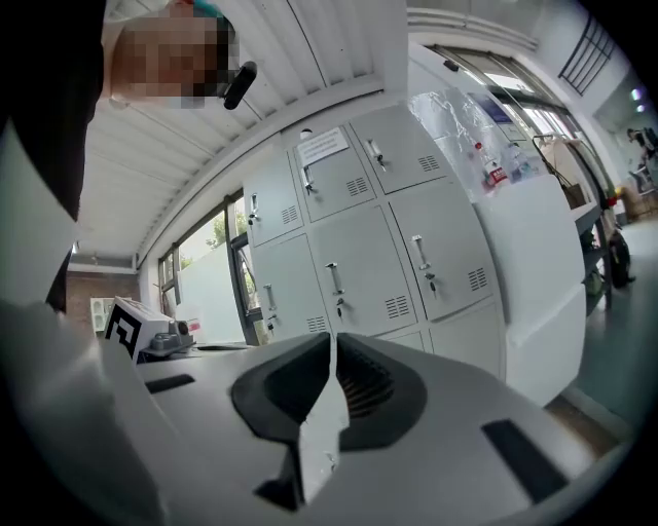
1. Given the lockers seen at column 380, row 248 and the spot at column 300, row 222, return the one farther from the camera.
spot at column 300, row 222
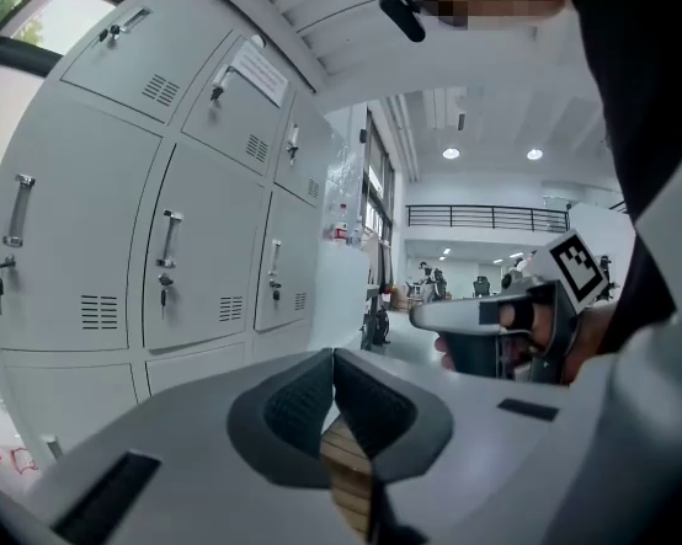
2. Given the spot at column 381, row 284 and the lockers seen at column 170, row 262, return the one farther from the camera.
spot at column 381, row 284
